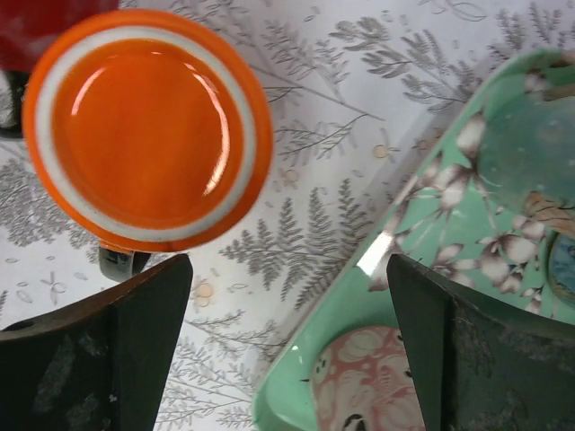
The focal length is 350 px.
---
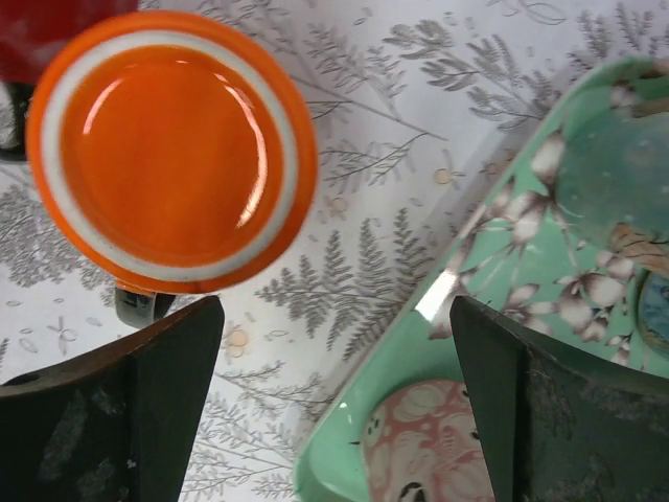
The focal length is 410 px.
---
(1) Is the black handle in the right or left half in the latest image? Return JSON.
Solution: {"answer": "left"}
